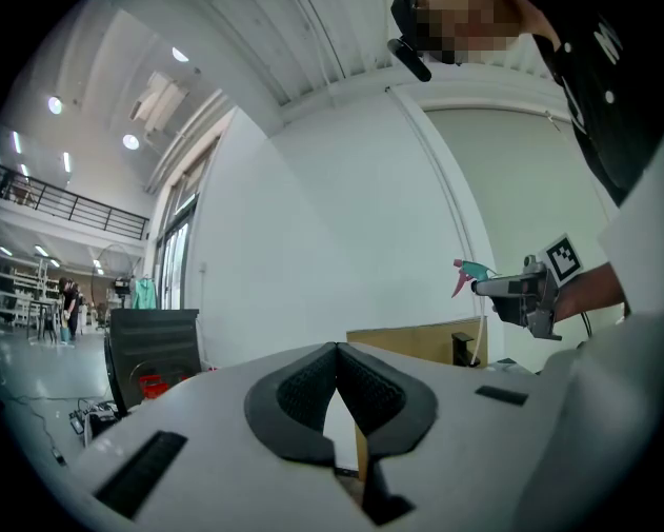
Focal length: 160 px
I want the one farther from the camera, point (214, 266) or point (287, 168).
It's point (214, 266).
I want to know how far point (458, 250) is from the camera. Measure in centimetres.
59.5 centimeters from the camera.
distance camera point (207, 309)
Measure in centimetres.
I'd estimate 117.0 centimeters.
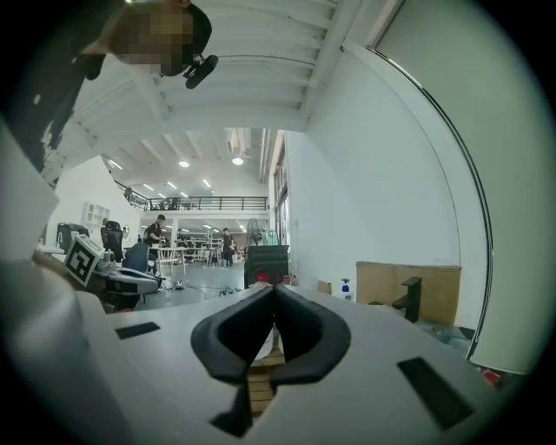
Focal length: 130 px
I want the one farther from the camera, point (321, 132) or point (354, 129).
It's point (321, 132).
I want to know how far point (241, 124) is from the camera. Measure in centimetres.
149.4 centimeters from the camera.
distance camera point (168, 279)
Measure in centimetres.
I'd estimate 243.0 centimeters.
